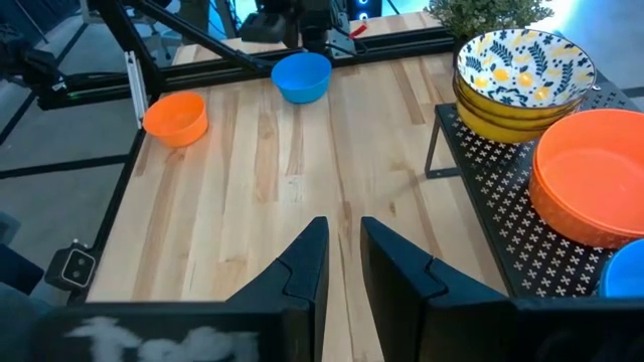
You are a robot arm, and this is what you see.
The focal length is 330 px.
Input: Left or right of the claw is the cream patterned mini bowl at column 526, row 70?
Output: right
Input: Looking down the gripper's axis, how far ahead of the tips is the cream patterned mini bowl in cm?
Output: ~27.7 cm
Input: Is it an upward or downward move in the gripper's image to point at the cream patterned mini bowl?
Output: up
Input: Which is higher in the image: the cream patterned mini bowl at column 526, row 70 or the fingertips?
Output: the cream patterned mini bowl at column 526, row 70
